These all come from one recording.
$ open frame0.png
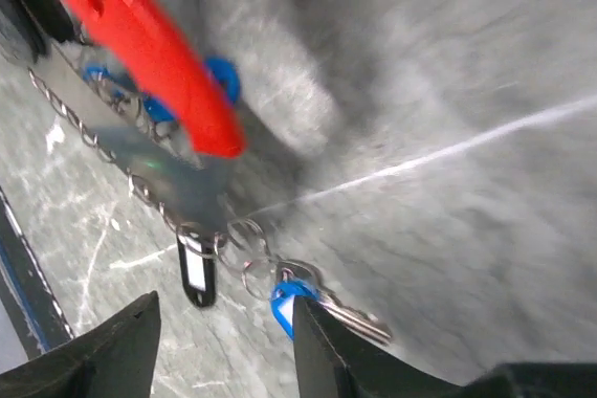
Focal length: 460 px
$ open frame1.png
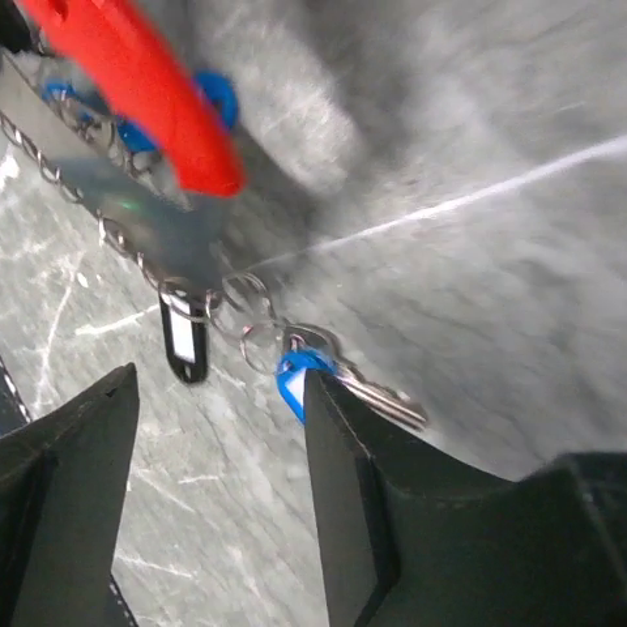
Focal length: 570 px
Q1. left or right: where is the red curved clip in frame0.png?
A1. left

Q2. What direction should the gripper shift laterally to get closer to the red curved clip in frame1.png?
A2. left

